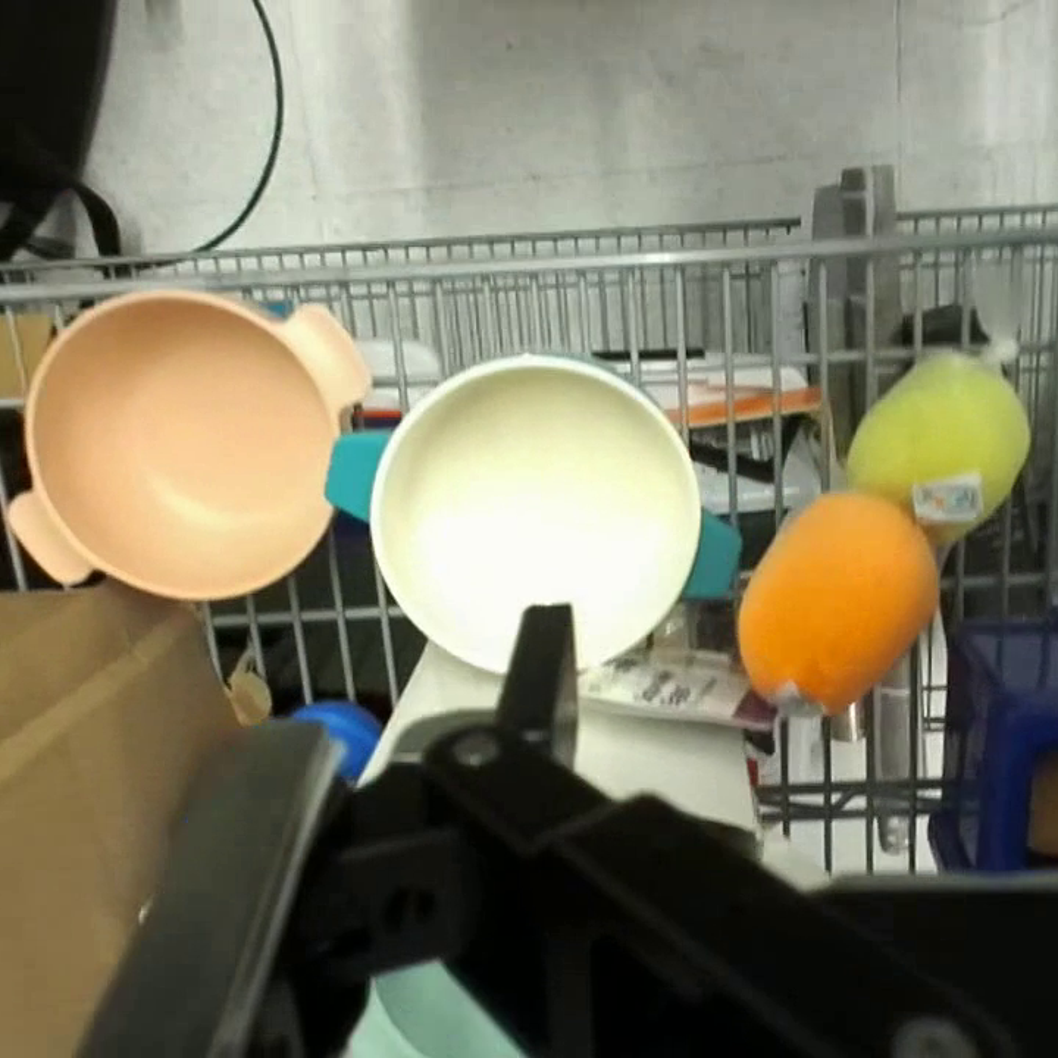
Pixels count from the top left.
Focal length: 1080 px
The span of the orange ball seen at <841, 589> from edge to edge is 8.2 centimeters.
